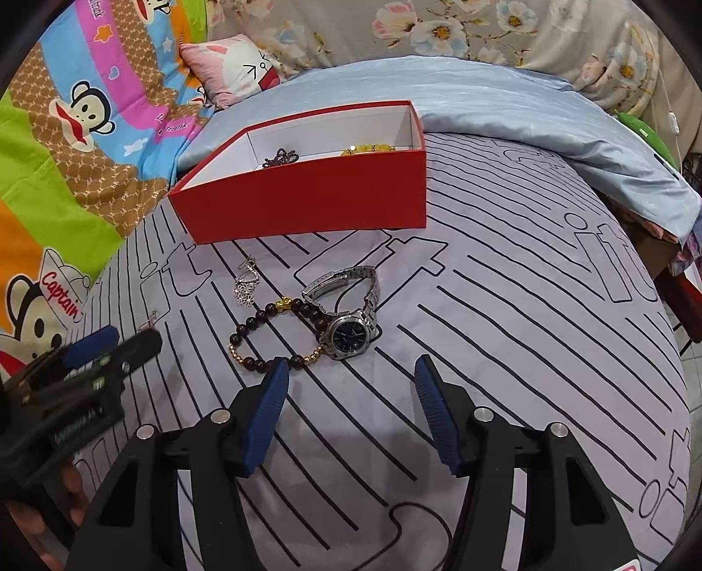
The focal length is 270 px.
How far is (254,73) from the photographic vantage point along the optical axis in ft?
2.31

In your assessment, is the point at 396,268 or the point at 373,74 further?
the point at 373,74

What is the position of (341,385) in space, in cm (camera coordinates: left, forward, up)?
(0.6, 14.2, -4.9)

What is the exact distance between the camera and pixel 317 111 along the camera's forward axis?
0.29m

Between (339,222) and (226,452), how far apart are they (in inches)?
7.18

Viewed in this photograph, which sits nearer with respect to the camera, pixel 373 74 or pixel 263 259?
pixel 263 259

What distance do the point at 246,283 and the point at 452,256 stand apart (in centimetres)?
15.5

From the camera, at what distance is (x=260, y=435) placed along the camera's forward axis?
76mm

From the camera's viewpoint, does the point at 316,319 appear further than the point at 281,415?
Yes

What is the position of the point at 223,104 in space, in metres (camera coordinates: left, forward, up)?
(0.445, 0.690, 0.661)

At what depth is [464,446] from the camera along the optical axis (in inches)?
2.53

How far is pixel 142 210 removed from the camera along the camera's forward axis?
384 millimetres

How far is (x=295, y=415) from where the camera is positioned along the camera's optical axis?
0.442 ft

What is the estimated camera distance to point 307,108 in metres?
0.41

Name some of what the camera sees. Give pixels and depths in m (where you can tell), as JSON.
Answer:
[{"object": "striped lilac bedsheet", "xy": [526, 334], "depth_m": 0.135}, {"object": "steel-link wristwatch", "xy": [349, 316], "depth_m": 0.145}, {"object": "rectangular red cardboard box", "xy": [307, 202], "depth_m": 0.197}, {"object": "dark round-bead bracelet", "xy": [274, 336]}]

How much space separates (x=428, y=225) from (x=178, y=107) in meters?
0.84

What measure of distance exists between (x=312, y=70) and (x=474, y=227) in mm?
1128

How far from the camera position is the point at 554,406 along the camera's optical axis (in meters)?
0.11
